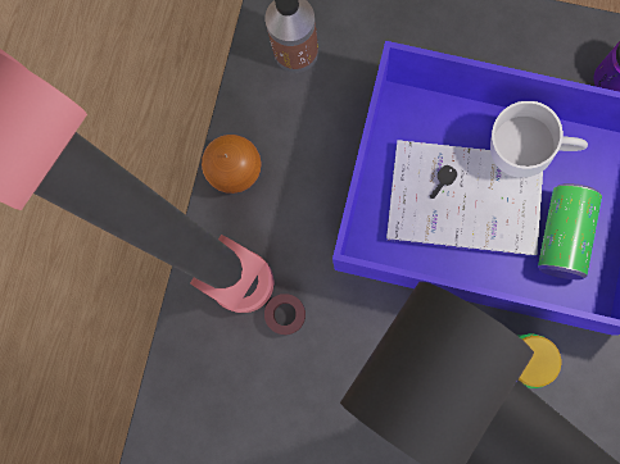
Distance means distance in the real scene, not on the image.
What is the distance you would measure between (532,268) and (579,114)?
0.23m

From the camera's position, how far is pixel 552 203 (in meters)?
0.97

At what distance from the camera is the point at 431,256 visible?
1010mm

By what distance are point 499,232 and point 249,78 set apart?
1.416ft

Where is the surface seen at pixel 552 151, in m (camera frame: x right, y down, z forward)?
(0.340, -0.113, 0.987)

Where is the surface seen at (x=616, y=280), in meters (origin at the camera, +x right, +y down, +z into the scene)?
(0.433, 0.068, 0.989)

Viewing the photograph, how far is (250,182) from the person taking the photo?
3.286 feet

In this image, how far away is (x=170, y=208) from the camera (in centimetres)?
63.7

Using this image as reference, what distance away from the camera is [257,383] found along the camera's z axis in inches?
39.30

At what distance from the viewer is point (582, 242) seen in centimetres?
93.7

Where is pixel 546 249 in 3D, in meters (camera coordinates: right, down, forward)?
(0.321, 0.023, 0.956)

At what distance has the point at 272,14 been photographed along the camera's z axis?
952mm

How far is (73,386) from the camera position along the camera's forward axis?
1798mm

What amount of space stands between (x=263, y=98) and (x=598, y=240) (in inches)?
20.80

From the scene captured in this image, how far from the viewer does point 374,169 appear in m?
1.04
